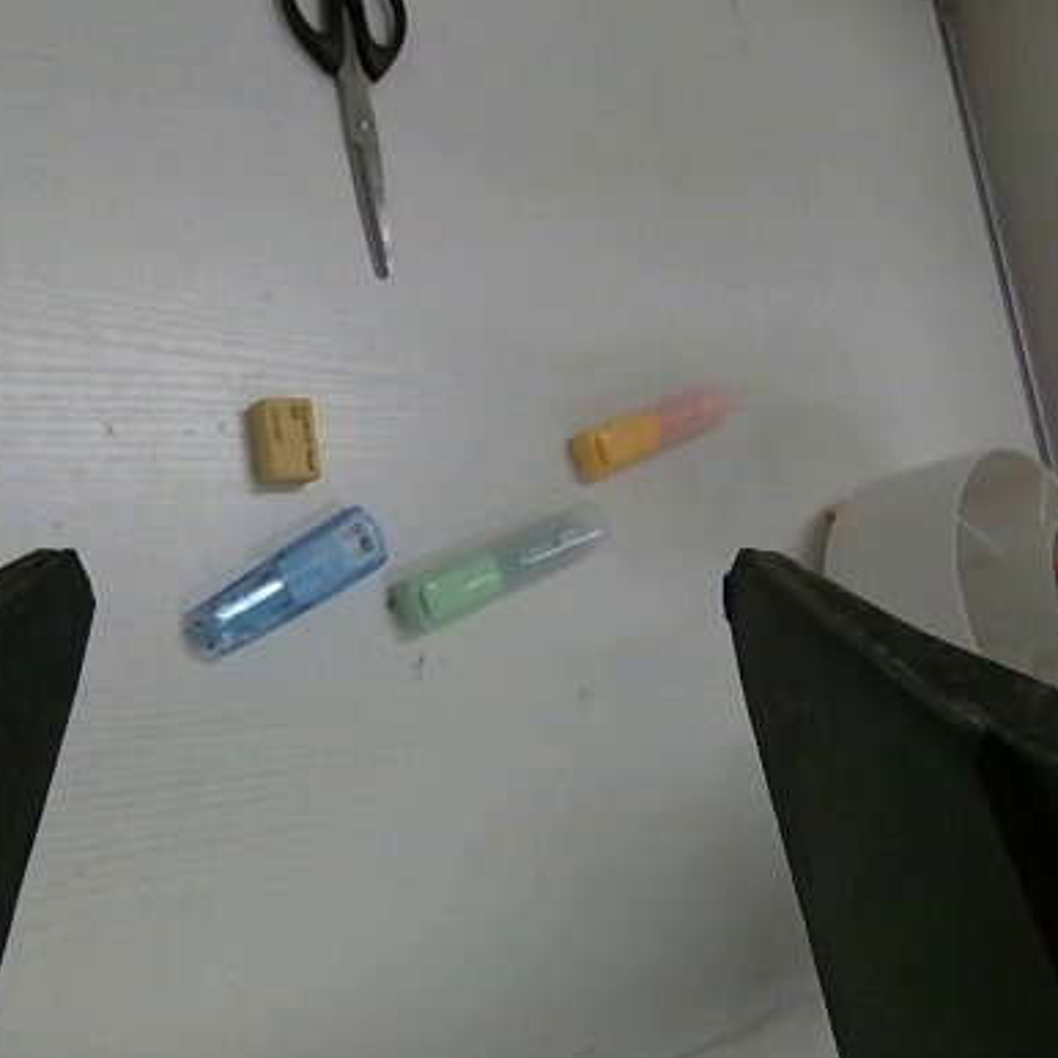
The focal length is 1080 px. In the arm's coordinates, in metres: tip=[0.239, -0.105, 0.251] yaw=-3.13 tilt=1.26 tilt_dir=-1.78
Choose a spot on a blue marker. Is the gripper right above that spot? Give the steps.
Blue marker: at (341, 549)
Spot straight below the gripper: (10, 699)
Gap right in the picture ≈ 0.114 m
Gap up in the picture ≈ 0.061 m
Picture right, in the arm's axes = (cos(yaw), sin(yaw)) = (cos(-3.13), sin(-3.13)) = (-1.000, -0.012)
Picture up, in the arm's axes = (-sin(yaw), cos(yaw)) = (0.012, -1.000)
Move = gap right × picture right + gap up × picture up = 0.114 × (-1.000, -0.012) + 0.061 × (0.012, -1.000) = (-0.113, -0.062) m
Target = tip + move = (0.239, -0.105) + (-0.113, -0.062) = (0.126, -0.167) m
Distance to move = √((-0.113)² + (-0.062)²) = 0.129 m
Lined up (within 0.02 m)? 0.129 ≥ 0.02, so no
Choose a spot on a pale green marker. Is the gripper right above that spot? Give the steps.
Pale green marker: at (481, 574)
Spot straight below the gripper: (10, 699)
Gap right in the picture ≈ 0.179 m
Gap up in the picture ≈ 0.057 m
Picture right, in the arm's axes = (cos(yaw), sin(yaw)) = (cos(-3.13), sin(-3.13)) = (-1.000, -0.012)
Picture up, in the arm's axes = (-sin(yaw), cos(yaw)) = (0.012, -1.000)
Move = gap right × picture right + gap up × picture up = 0.179 × (-1.000, -0.012) + 0.057 × (0.012, -1.000) = (-0.178, -0.059) m
Target = tip + move = (0.239, -0.105) + (-0.178, -0.059) = (0.061, -0.164) m
Distance to move = √((-0.178)² + (-0.059)²) = 0.188 m
Lined up (within 0.02 m)? 0.188 ≥ 0.02, so no
